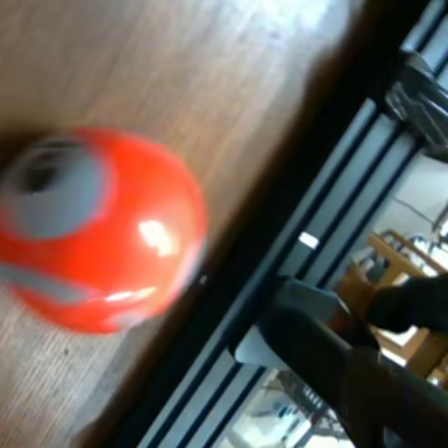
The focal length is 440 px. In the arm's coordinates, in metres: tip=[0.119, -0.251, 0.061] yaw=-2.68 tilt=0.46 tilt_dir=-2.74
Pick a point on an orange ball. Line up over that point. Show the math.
Orange ball: at (98, 222)
Where the gripper would land: (123, 311)
Error right in the picture: about -0.003 m
Error up in the picture: about 0.025 m
Picture right, in the arm's axes = (cos(yaw), sin(yaw)) = (cos(-2.68), sin(-2.68)) = (-0.895, -0.445)
Picture up, in the arm's axes = (-sin(yaw), cos(yaw)) = (0.445, -0.895)
Move = error right * picture right + error up * picture up = -0.003 * (-0.895, -0.445) + 0.025 * (0.445, -0.895) = (0.014, -0.021) m
New position = tip + move = (0.119, -0.251) + (0.014, -0.021) = (0.133, -0.272) m
Length of the move = sqrt(0.014^2 + (-0.021)^2) = 0.025 m
Already lined up (within 0.02 m)? 0.025 >= 0.02, so no
